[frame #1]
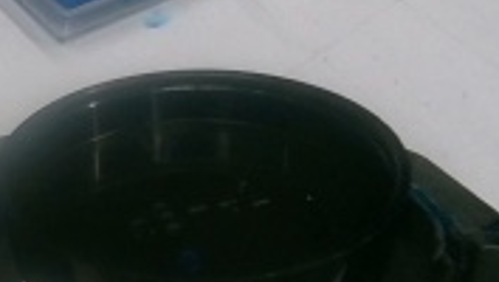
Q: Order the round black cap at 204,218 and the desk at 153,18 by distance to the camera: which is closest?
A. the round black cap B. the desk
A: A. the round black cap
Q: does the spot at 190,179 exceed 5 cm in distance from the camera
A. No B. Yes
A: B. Yes
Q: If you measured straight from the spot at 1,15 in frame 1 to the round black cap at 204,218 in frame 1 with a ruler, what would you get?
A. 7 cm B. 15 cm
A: B. 15 cm
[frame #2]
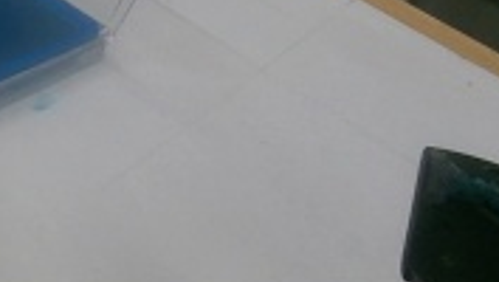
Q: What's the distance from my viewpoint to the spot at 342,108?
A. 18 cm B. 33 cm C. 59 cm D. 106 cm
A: B. 33 cm
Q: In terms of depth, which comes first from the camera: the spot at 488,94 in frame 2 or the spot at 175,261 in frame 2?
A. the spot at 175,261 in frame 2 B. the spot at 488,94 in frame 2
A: A. the spot at 175,261 in frame 2
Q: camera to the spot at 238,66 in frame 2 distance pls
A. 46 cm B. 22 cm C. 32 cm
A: C. 32 cm
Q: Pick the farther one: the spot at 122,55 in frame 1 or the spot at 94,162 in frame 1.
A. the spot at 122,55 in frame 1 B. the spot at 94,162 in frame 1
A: A. the spot at 122,55 in frame 1
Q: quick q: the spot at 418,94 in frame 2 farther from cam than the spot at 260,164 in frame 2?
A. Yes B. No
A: A. Yes
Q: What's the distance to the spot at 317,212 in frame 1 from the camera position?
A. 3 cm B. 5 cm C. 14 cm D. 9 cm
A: D. 9 cm
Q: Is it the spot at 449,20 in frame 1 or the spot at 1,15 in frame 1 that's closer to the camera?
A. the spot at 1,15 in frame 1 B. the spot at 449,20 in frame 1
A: A. the spot at 1,15 in frame 1
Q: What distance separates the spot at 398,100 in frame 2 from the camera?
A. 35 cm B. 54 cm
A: A. 35 cm
